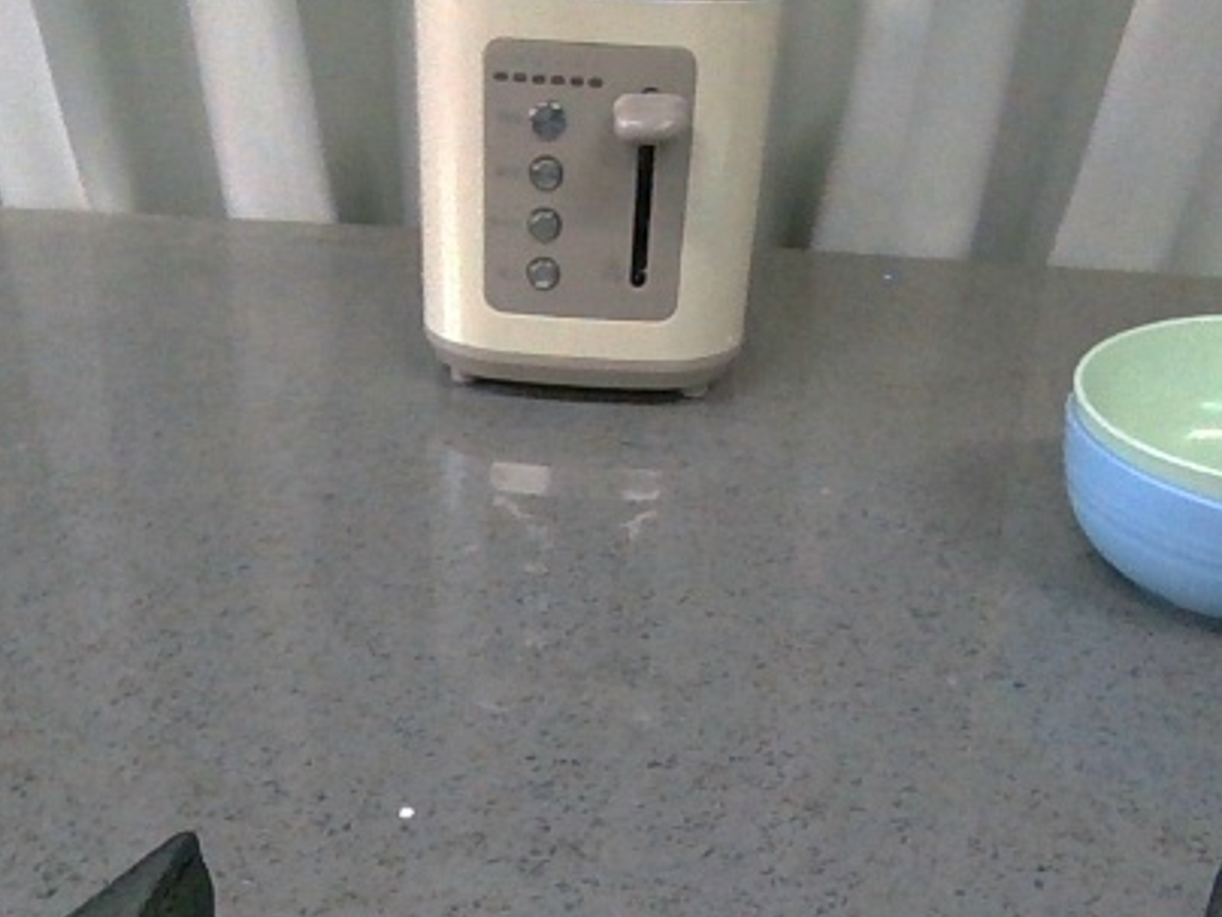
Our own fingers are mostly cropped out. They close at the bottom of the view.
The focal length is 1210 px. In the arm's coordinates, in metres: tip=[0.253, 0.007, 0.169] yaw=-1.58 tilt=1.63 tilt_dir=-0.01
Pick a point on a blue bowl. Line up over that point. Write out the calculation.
Blue bowl: pixel (1205, 555)
Going straight down, the gripper lands: below the picture
Offset right in the picture: about 0.194 m
Offset up in the picture: about 0.274 m
Picture right, in the arm's axes = (cos(yaw), sin(yaw)) = (cos(-1.58), sin(-1.58)) = (-0.009, -1.000)
Picture up, in the arm's axes = (-sin(yaw), cos(yaw)) = (1.000, -0.009)
Move = offset right * picture right + offset up * picture up = 0.194 * (-0.009, -1.000) + 0.274 * (1.000, -0.009) = (0.272, -0.196) m
Goal = tip + move = (0.253, 0.007) + (0.272, -0.196) = (0.525, -0.189) m
Distance to move = sqrt(0.272^2 + (-0.196)^2) = 0.335 m
Lined up to begin with (within 0.02 m)? 0.335 >= 0.02, so no
